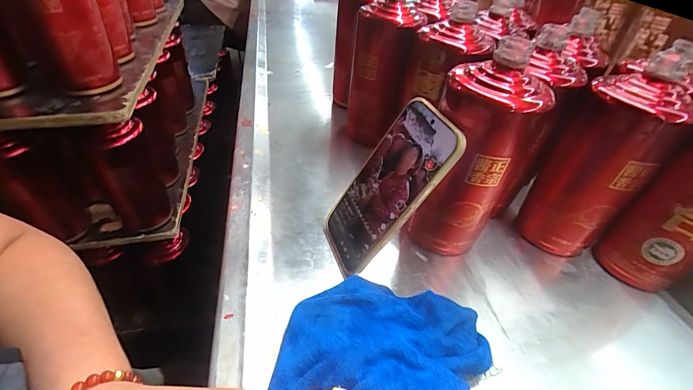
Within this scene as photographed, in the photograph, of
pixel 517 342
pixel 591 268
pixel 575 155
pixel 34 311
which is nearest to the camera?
pixel 34 311

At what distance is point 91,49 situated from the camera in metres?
0.394

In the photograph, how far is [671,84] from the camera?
260 mm

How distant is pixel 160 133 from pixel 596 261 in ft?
2.066

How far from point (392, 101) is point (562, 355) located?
0.324m

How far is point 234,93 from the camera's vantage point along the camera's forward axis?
1142 millimetres

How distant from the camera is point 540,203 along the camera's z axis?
0.355 meters

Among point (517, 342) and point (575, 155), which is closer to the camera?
point (517, 342)

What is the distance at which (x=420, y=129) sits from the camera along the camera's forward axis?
0.925 ft

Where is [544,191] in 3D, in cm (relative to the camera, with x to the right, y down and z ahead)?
(20.4, -0.4, 35.0)

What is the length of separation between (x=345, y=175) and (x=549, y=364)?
28.3 cm

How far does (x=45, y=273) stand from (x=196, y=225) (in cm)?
58.3

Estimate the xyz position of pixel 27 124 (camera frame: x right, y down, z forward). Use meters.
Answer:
(-0.360, -0.080, 0.382)

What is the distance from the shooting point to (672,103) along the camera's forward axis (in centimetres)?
26.1

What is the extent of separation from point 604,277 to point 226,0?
4.449ft

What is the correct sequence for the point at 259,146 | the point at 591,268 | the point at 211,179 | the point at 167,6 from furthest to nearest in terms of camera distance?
the point at 211,179 → the point at 167,6 → the point at 259,146 → the point at 591,268

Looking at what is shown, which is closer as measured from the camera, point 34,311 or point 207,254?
point 34,311

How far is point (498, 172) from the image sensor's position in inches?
10.74

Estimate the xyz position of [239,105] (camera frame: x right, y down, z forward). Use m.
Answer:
(-0.168, -0.141, 0.534)

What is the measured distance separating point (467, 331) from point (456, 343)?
1.9 centimetres

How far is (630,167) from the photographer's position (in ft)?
0.909

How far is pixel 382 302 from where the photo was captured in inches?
10.15

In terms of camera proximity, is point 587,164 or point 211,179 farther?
point 211,179
